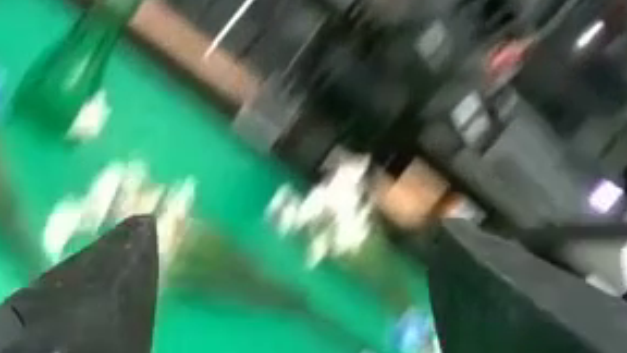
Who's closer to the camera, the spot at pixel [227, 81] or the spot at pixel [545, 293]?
The spot at pixel [545, 293] is closer to the camera.
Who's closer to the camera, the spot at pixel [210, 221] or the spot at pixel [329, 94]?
The spot at pixel [210, 221] is closer to the camera.
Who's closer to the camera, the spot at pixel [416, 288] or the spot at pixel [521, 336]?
The spot at pixel [521, 336] is closer to the camera.
